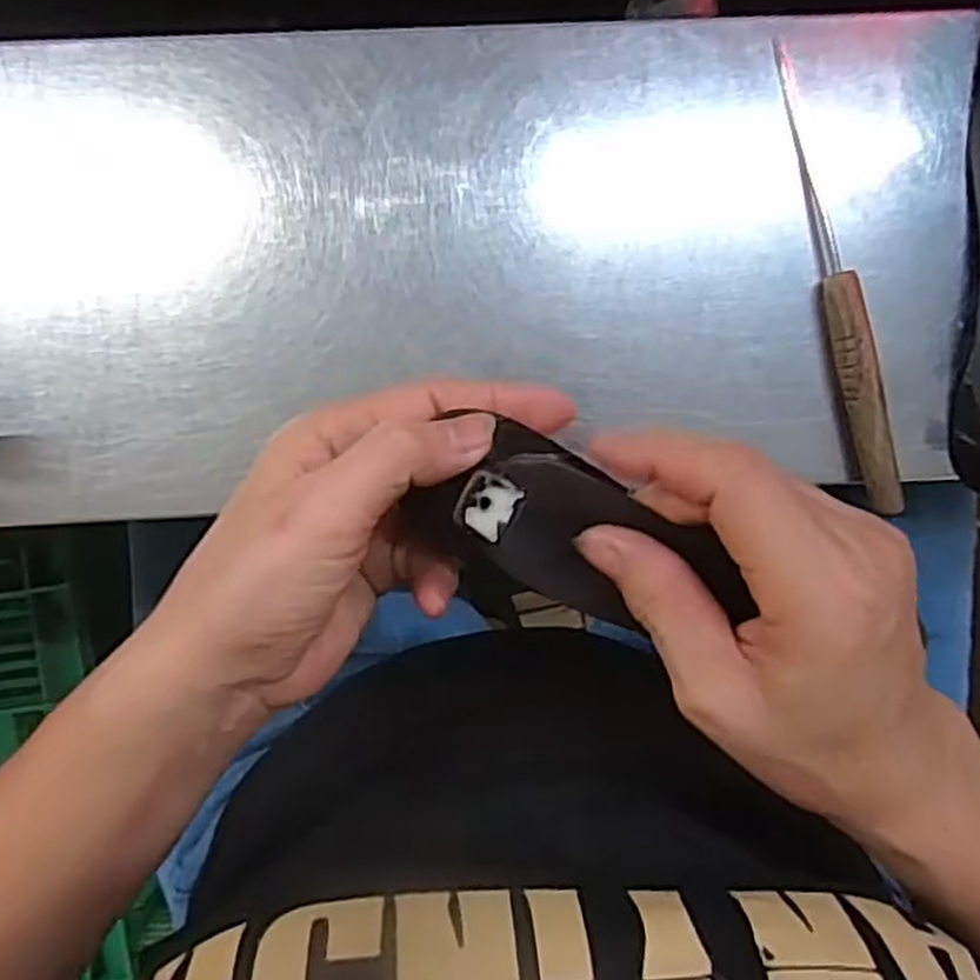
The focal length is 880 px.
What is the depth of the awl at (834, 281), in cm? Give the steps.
Edges: (782, 46), (867, 507)
Actual size ~ 19.4 cm
Size in the image = sqrt((867 - 782)**2 + (507 - 46)**2) = 469 px
Distance = focal length * actual size / size in the image = 880 * 19.4 / 469 = 36.4 cm
